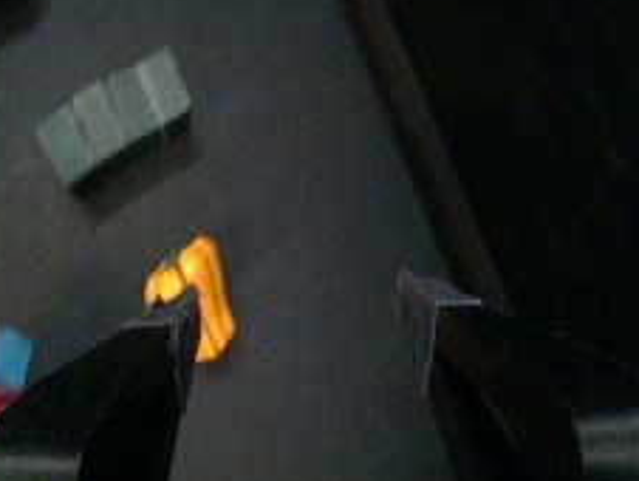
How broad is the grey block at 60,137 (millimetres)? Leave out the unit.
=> 21
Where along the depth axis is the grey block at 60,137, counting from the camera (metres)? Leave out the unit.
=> 0.27
